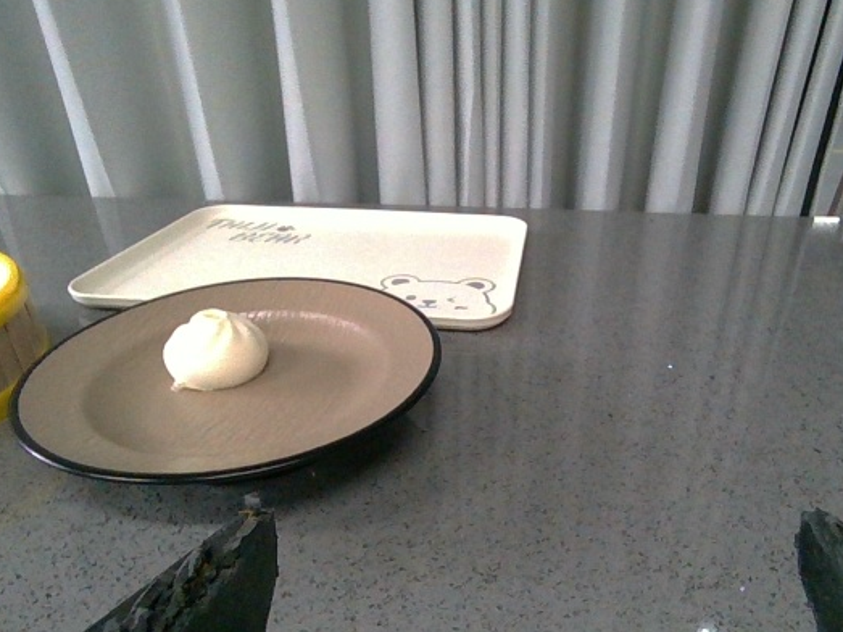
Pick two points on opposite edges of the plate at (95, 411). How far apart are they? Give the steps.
Real span: about 21.5 cm
Edges: (9, 412), (439, 351)
Span in pixels = sqrt((439 - 9)^2 + (412 - 351)^2) = 434 px
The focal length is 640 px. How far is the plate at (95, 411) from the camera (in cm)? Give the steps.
Distance from the camera = focal length * real span / span in pixels = 640 * 21.5 / 434 = 31.7 cm
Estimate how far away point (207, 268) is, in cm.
60.5
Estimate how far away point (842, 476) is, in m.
0.344
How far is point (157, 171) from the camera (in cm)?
84.3
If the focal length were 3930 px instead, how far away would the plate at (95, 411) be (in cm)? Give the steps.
Distance from the camera = focal length * real span / span in pixels = 3930 * 21.5 / 434 = 194.7 cm
